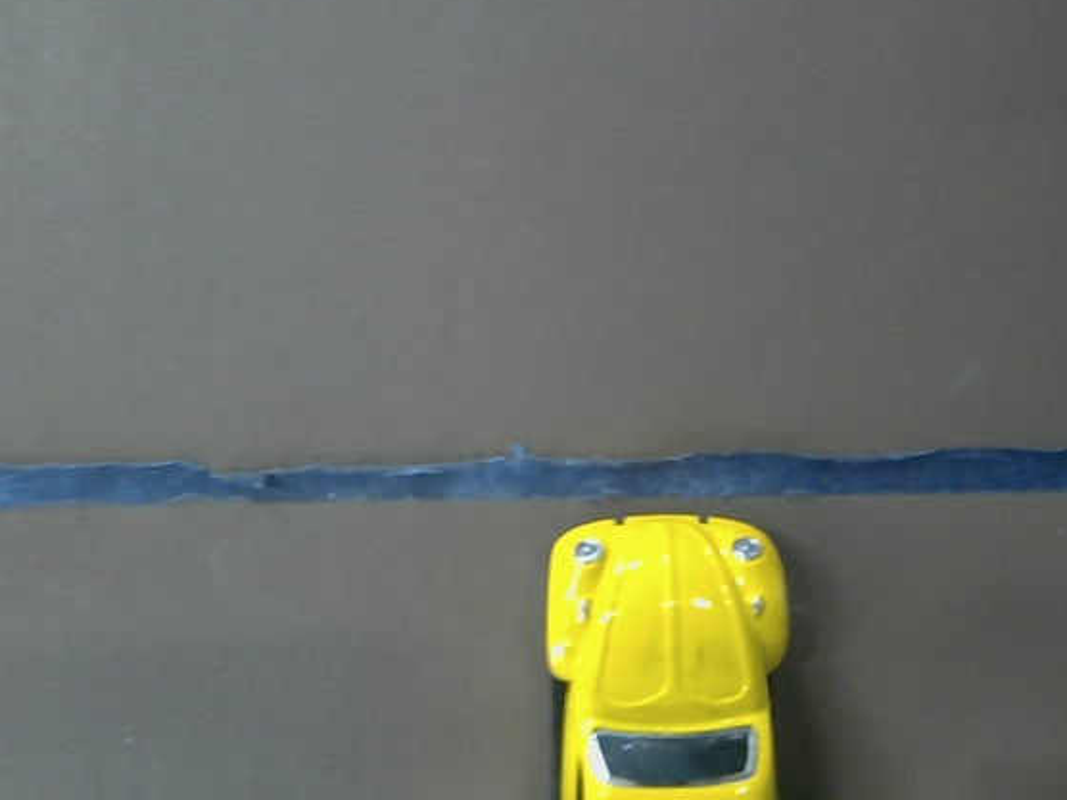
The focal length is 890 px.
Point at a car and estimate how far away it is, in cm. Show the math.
Location: (668, 616)
Edge pixels: (547, 657), (782, 657)
Size in the image = 782 - 547 = 235 px
Physical size ≈ 4.6 cm
Distance = focal length * physical size / size in the image = 890 * 4.6 / 235 = 17.4 cm
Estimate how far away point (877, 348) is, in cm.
19.4
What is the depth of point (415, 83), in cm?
19.3
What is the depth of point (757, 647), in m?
0.171
